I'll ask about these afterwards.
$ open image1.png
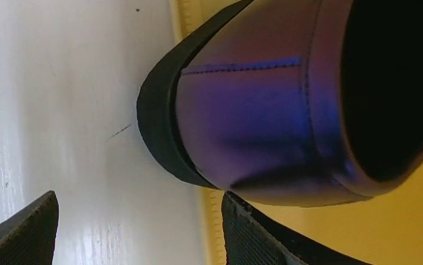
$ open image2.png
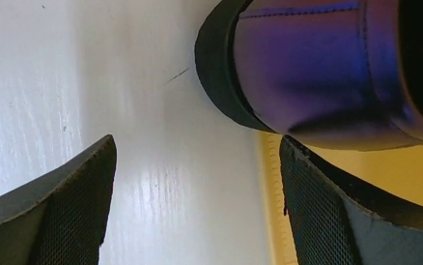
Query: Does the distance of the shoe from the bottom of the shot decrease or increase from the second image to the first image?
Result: Decrease.
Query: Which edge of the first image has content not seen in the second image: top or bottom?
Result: Top.
